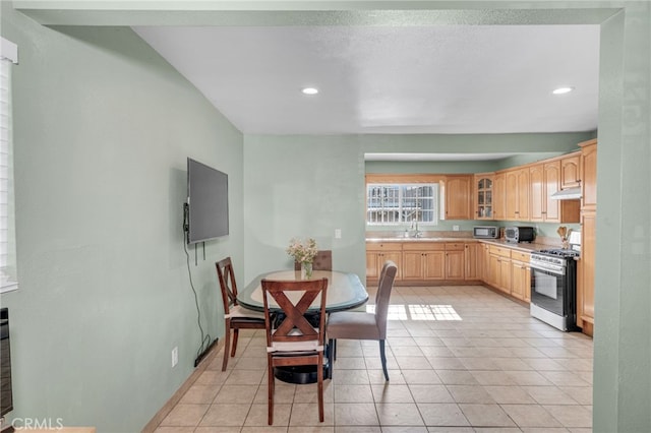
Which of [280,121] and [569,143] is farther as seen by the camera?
[569,143]

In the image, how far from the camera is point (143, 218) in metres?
2.13

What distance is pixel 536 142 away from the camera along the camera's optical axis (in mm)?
4633

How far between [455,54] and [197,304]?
2.72m

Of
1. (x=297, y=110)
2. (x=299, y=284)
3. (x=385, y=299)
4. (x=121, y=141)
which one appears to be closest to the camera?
(x=121, y=141)

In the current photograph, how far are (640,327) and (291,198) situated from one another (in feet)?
12.1

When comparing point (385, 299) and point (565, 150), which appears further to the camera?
point (565, 150)

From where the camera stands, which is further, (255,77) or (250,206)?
(250,206)

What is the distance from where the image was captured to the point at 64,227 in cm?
151

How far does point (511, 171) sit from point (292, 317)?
5096mm

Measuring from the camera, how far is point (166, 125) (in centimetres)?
243

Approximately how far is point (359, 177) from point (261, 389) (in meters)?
2.74

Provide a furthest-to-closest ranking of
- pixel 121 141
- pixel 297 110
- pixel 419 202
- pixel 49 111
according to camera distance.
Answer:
1. pixel 419 202
2. pixel 297 110
3. pixel 121 141
4. pixel 49 111

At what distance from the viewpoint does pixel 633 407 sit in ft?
4.43

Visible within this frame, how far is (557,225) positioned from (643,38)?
15.6 ft

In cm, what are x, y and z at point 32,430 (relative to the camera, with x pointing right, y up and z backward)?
(-94, -69, -114)

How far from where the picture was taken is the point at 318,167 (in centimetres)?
457

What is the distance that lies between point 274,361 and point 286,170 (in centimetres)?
268

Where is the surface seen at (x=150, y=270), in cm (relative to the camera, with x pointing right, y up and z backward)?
(-109, -34, -221)

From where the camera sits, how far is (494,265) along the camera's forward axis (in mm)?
5996

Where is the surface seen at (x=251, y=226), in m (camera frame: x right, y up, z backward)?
(-0.95, -0.12, -4.59)

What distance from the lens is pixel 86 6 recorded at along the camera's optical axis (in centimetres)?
129

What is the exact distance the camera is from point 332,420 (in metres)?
2.38
